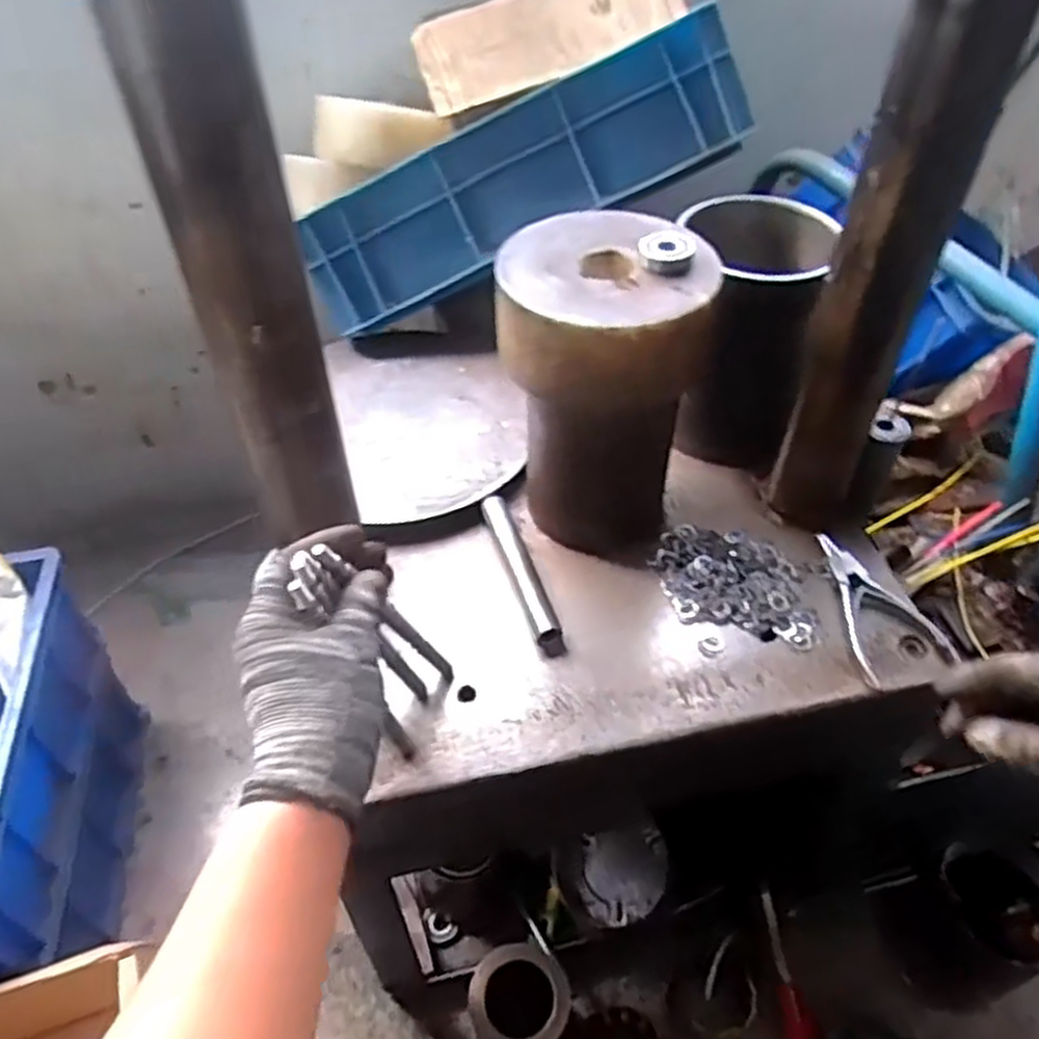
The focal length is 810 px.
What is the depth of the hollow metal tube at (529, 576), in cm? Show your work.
Opposite edges: (491, 496), (558, 657)
Actual size across the view: about 13.5 cm
Size in the image = sqrt((558 - 491)^2 + (657 - 496)^2) = 174 px
Distance from the camera = focal length * actual size / size in the image = 810 * 13.5 / 174 = 62.8 cm
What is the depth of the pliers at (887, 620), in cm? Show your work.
Opposite edges: (817, 535), (948, 666)
Actual size across the view: about 13.9 cm
Size in the image = sqrt((948 - 817)^2 + (666 - 535)^2) = 185 px
Distance from the camera = focal length * actual size / size in the image = 810 * 13.9 / 185 = 60.9 cm
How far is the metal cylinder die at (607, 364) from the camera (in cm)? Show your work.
Opposite edges: (634, 212), (564, 547)
Actual size across the view: about 25.8 cm
Size in the image = sqrt((634 - 564)^2 + (547 - 212)^2) = 342 px
Distance from the camera = focal length * actual size / size in the image = 810 * 25.8 / 342 = 61.1 cm
